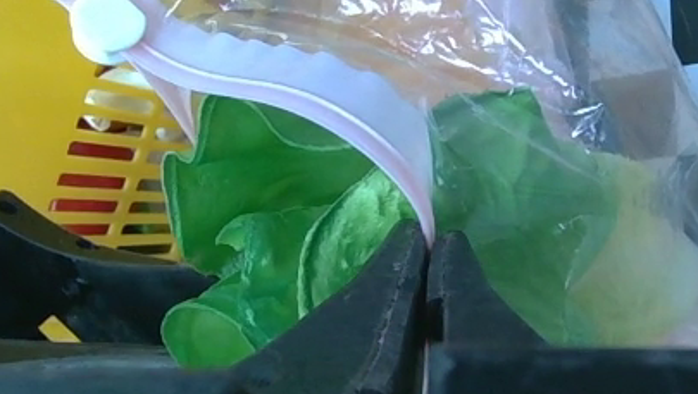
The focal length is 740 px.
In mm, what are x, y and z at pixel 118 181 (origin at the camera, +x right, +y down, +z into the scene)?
(-133, -10, 458)

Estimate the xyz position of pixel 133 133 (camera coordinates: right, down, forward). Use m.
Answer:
(-0.123, -0.038, 0.451)

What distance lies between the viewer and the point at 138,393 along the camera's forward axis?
36 millimetres

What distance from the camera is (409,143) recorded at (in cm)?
14.1

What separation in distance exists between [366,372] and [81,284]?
0.750 ft

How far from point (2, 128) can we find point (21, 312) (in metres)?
0.137

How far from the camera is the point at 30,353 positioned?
23.3cm

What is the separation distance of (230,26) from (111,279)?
14.3 centimetres

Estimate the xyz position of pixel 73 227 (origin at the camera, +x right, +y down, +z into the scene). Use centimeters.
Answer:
(-15.2, 1.6, 44.4)

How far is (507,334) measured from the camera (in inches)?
3.43

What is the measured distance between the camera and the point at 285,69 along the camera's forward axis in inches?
6.02

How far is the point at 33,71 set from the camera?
1.270ft

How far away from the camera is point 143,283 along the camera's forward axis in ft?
0.914

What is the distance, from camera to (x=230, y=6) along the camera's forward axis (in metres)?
0.175

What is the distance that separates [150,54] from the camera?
166 millimetres

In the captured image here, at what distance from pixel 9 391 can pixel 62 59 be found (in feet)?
1.277
